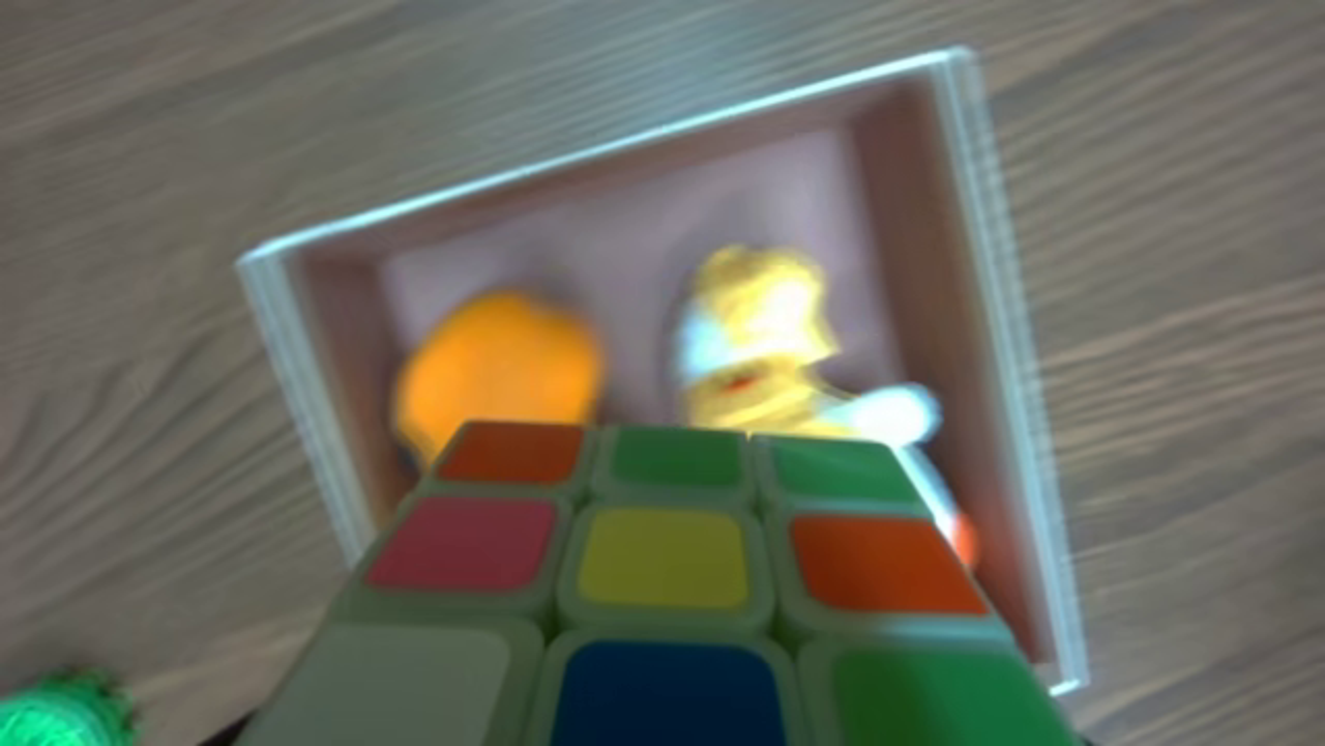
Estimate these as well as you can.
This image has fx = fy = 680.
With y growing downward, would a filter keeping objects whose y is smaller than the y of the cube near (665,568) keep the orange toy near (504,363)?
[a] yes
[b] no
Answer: [a] yes
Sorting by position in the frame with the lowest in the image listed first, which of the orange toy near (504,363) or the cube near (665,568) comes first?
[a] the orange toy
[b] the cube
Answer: [b] the cube
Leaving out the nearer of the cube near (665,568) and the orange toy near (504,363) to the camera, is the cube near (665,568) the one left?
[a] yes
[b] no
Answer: [b] no
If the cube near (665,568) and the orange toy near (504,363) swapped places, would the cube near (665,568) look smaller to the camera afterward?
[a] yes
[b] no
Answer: [a] yes
